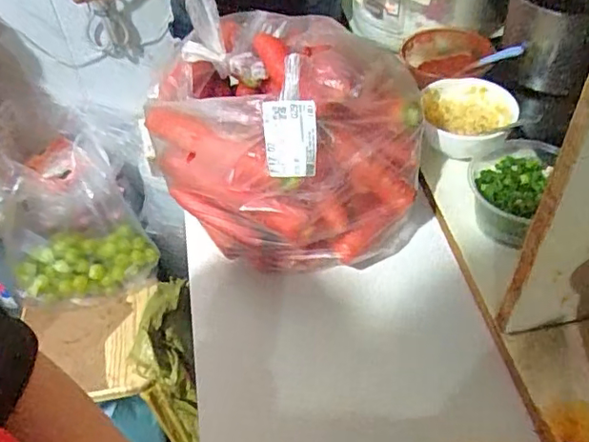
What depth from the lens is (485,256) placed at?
1.946ft

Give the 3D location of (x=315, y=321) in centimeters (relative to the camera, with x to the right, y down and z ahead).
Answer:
(2.1, 10.0, 57.9)

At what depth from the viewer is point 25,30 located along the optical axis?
99.4 cm

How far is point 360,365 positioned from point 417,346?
58mm

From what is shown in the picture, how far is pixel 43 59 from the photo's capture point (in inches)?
41.25

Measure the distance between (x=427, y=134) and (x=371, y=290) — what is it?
190 millimetres

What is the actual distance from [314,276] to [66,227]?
0.64m

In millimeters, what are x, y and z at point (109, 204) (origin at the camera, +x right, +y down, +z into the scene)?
(-353, -32, 1087)

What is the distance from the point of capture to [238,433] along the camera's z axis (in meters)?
0.50

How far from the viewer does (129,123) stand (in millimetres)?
1149

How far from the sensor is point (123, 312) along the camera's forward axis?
113.3 centimetres

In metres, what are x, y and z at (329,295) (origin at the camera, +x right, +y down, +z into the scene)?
(0.036, 0.077, 0.599)

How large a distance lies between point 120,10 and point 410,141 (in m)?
0.68

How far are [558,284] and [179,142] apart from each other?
0.39 metres

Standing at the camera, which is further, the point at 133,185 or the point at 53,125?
the point at 133,185

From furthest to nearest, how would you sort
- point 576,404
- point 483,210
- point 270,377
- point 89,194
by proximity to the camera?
point 89,194 → point 483,210 → point 270,377 → point 576,404

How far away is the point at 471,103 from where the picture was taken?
693 mm

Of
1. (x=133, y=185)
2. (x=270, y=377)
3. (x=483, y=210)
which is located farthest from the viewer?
(x=133, y=185)

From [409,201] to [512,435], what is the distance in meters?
0.23

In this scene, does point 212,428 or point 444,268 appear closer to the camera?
point 212,428

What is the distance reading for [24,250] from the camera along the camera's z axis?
1.06m

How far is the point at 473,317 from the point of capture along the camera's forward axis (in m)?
0.56
